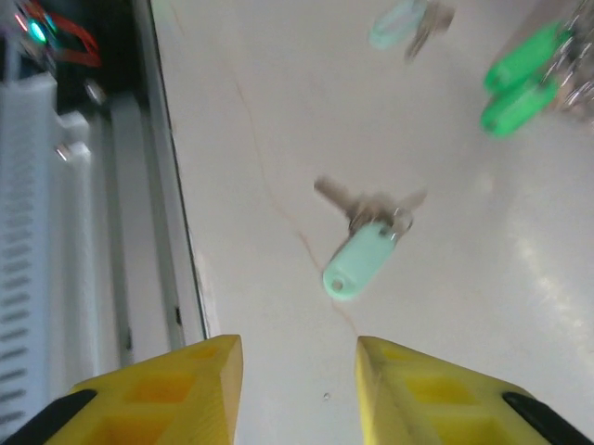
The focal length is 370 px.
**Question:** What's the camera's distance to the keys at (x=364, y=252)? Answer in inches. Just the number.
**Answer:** 7.9

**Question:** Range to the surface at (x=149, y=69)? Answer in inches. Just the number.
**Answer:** 11.2

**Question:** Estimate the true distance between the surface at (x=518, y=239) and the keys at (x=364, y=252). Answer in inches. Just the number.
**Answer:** 3.3

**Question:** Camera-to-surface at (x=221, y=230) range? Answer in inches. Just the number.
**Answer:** 8.7

